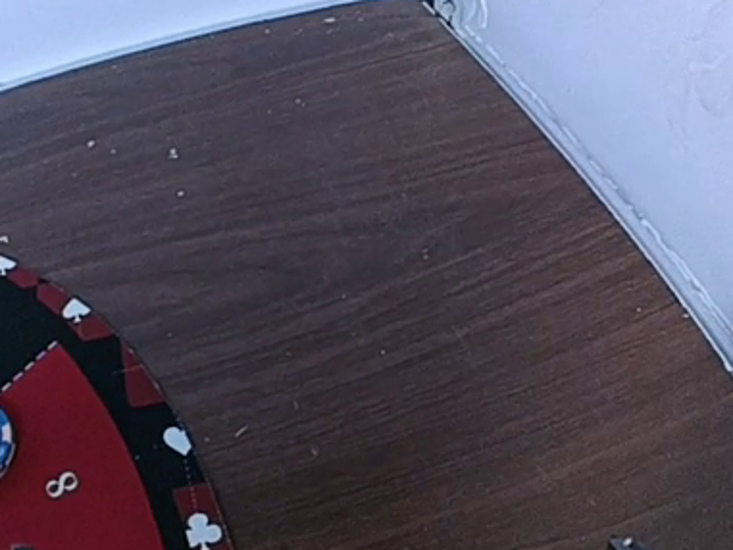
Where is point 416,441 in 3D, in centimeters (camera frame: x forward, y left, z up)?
(26.7, -2.1, -6.9)

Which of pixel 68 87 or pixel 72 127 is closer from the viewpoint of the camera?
pixel 72 127

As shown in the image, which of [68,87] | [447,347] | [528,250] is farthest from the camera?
[68,87]

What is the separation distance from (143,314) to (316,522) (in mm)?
132

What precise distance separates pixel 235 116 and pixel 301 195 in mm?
84

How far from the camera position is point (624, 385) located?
28.4cm

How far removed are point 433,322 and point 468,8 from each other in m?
0.340

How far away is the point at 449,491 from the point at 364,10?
37.0cm

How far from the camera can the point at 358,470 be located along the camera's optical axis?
25.8 cm

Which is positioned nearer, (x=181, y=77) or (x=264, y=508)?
(x=264, y=508)

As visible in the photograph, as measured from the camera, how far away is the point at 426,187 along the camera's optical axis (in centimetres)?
35.8

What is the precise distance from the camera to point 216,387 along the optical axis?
280 mm

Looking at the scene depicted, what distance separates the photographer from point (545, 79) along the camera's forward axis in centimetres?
47.0

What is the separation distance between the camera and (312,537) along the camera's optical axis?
240mm

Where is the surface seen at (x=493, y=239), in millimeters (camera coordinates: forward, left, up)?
(336, -66, 18)

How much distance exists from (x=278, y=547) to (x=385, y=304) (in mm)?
124

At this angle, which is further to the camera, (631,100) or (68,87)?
(68,87)

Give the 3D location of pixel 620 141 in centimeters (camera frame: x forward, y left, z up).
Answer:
(41.2, -17.2, 8.8)

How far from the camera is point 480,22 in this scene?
0.527m

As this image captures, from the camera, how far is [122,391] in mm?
273

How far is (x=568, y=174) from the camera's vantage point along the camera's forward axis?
36.8 cm

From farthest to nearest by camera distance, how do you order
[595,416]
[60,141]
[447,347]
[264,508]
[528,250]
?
[60,141] → [528,250] → [447,347] → [595,416] → [264,508]

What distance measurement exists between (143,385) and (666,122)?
1.080ft
